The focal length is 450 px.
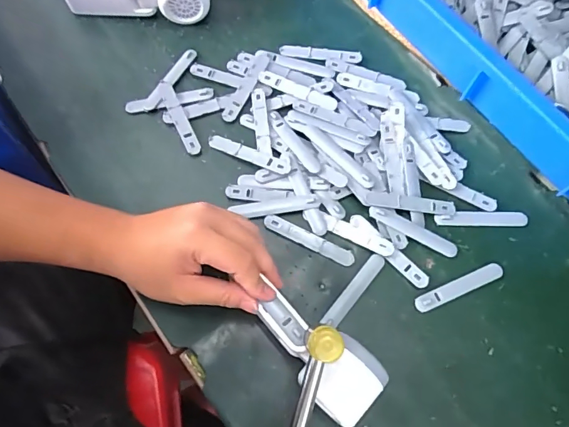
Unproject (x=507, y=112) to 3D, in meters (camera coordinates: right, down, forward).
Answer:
(0.225, -0.102, 0.450)

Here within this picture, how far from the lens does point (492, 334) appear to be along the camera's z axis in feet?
1.386

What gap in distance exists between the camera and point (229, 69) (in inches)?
20.29

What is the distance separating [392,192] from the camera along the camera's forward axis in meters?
0.457

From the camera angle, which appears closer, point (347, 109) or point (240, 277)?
point (240, 277)

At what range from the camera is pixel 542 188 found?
47.6cm

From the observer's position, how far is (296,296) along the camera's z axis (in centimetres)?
42.9

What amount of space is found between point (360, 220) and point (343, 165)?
2.35 inches

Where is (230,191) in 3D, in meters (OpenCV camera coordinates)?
(-0.056, -0.022, 0.459)

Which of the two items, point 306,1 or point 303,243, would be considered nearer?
point 303,243

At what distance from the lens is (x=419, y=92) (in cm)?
51.4

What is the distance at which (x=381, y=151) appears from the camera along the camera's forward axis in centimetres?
47.1

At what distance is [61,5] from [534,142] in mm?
560

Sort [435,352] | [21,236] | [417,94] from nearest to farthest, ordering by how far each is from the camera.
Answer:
[21,236], [435,352], [417,94]

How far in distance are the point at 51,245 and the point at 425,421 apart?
1.140ft

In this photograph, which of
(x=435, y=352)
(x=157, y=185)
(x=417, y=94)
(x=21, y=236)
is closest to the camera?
(x=21, y=236)

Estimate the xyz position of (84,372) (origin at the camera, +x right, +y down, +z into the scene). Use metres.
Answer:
(-0.205, 0.164, 0.464)

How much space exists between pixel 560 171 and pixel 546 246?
79mm

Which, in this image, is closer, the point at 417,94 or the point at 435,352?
the point at 435,352

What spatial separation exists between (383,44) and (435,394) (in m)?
0.386

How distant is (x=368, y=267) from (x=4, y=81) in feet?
1.487

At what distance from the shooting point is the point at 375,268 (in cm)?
43.9

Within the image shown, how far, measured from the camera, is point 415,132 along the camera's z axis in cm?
48.5
